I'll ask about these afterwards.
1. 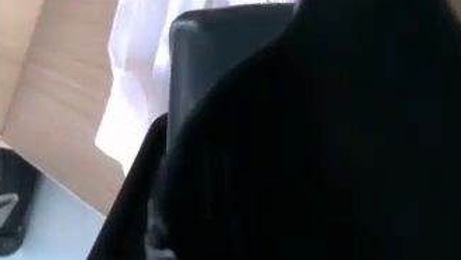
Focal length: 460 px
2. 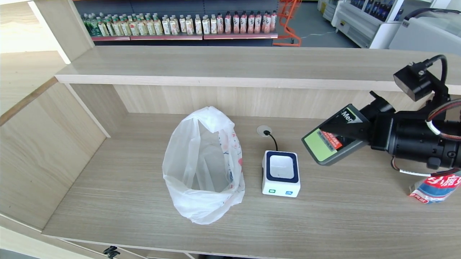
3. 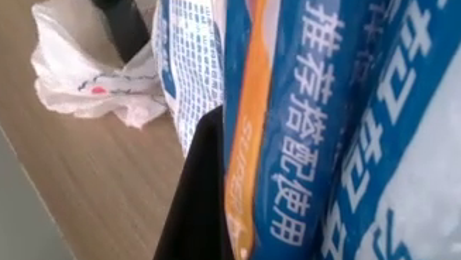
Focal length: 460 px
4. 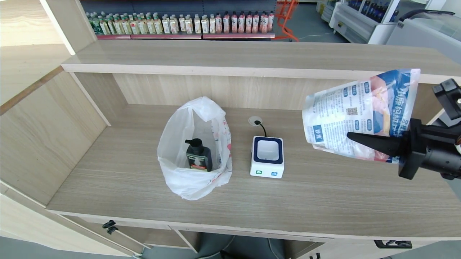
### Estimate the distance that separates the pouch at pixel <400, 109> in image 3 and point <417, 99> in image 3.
Around 0.003 m.

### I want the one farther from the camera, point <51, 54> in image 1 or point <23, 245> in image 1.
Probably point <23, 245> in image 1.

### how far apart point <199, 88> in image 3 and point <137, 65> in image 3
That's roughly 0.293 m.

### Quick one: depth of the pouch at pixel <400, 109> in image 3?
The pouch at pixel <400, 109> in image 3 sits about 0.057 m away.

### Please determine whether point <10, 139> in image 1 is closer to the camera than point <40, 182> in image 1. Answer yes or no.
Yes.

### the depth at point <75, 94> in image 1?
0.598 m from the camera.

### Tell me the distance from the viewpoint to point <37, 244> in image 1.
About 1.784 m from the camera.

